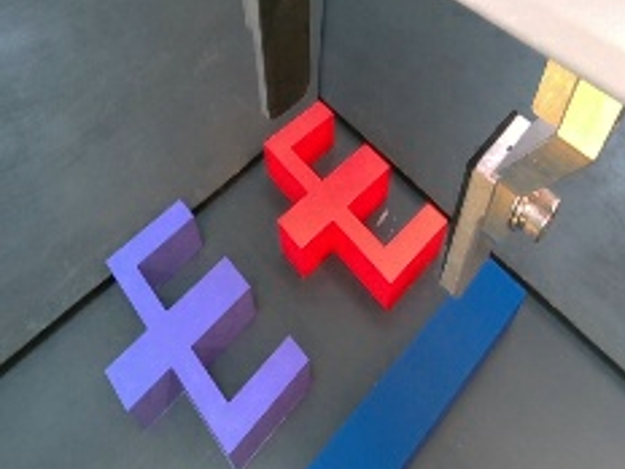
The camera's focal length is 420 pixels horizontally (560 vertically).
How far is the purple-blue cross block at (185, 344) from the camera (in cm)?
27.6
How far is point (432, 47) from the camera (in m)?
0.355
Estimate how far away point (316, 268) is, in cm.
35.3
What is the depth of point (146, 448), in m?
0.285
